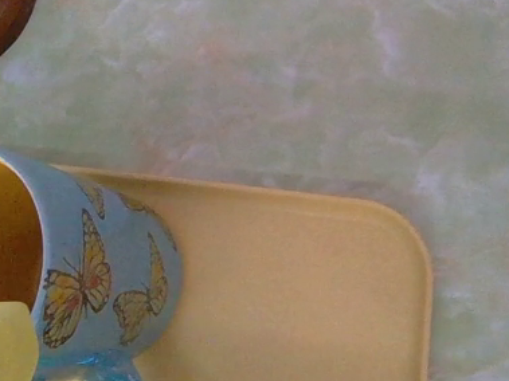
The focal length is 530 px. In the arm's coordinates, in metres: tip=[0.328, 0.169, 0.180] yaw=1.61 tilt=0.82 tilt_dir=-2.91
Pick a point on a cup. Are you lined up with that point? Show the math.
Cup: at (100, 264)
Going straight down, the gripper lands at: (366, 317)
Offset right in the image ≈ -0.086 m
Offset up in the image ≈ 0.020 m
Image right, in the arm's axes = (cos(yaw), sin(yaw)) = (cos(1.61), sin(1.61)) = (-0.039, 0.999)
Image up, in the arm's axes = (-sin(yaw), cos(yaw)) = (-0.999, -0.039)
Move = offset right × image right + offset up × image up = -0.086 × (-0.039, 0.999) + 0.020 × (-0.999, -0.039) = (-0.017, -0.087) m
Target = tip + move = (0.328, 0.169) + (-0.017, -0.087) = (0.311, 0.082) m
Length of the move = √((-0.017)² + (-0.087)²) = 0.089 m
Lined up (within 0.02 m)? 0.089 ≥ 0.02, so no
